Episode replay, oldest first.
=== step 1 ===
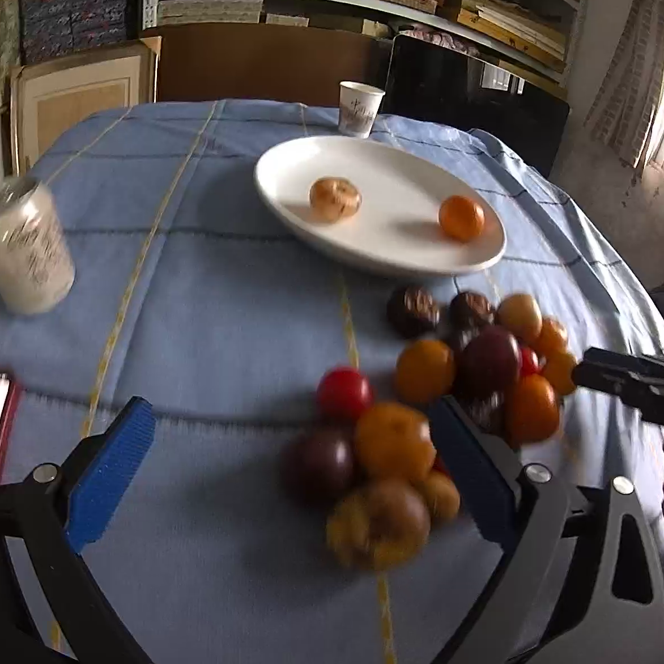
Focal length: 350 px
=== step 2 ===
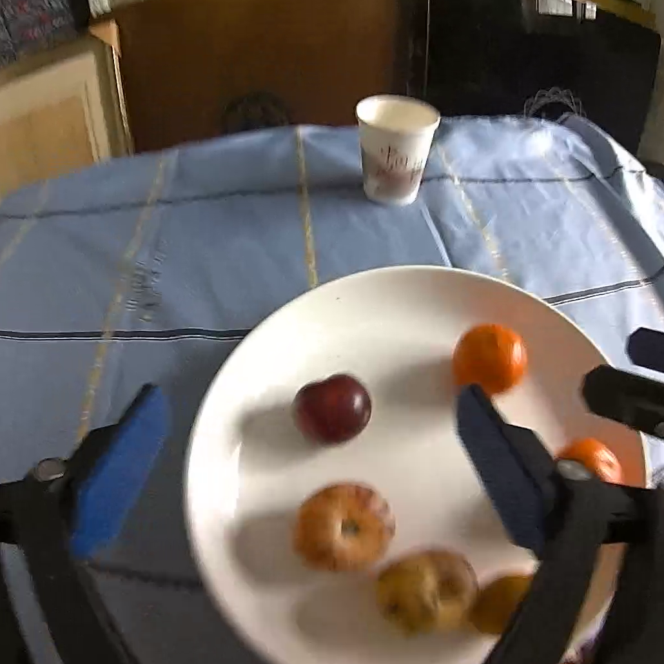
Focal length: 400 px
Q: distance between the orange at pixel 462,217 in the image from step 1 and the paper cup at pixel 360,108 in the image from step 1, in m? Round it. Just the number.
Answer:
0.29
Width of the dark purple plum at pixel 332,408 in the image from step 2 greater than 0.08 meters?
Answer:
No.
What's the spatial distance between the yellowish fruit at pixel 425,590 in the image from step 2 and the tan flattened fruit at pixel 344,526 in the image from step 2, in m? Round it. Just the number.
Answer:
0.05
